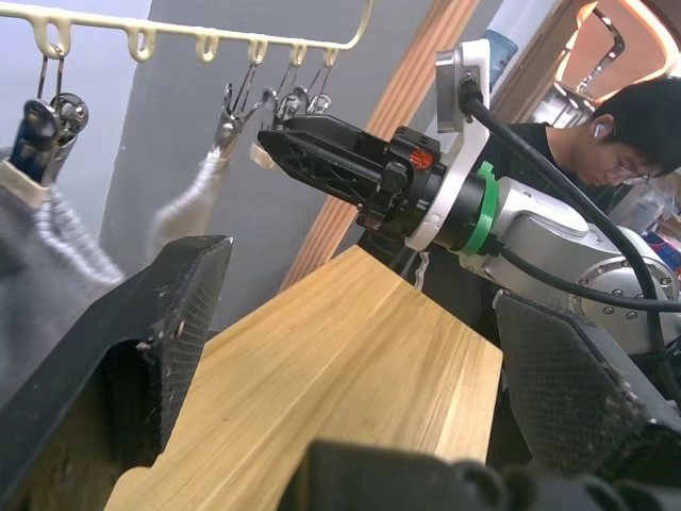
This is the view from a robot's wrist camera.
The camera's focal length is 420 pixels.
- Checking: how far is the person near (611, 139) from my camera right now (cm)? Use a full sentence.
- The estimated depth of the person near (611, 139) from the camera is 83.9 cm.
- Checking: how far is the point at (126, 26) from my camera right now (cm)? Use a full sentence.
- The estimated depth of the point at (126, 26) from the camera is 16.2 cm.
- Checking: how far is the point at (404, 372) from my camera right now (cm)? Use a full sentence.
- The estimated depth of the point at (404, 372) from the camera is 46.9 cm.
- Checking: how far is the point at (142, 280) from my camera right now (cm)? Use a full sentence.
- The estimated depth of the point at (142, 280) from the camera is 7.0 cm.
- Checking: how far is the point at (630, 413) from my camera right now (cm)? Use a full sentence.
- The estimated depth of the point at (630, 413) from the camera is 6.1 cm.
- Checking: how far is the point at (416, 438) from my camera right now (cm)? Use a full sentence.
- The estimated depth of the point at (416, 438) from the camera is 39.7 cm.
- How far apart, point to point, are the person near (611, 139) and the point at (404, 372) (cm)? Use a full sentence.
- The real-world distance between the person near (611, 139) and the point at (404, 372) is approximately 70.5 cm.
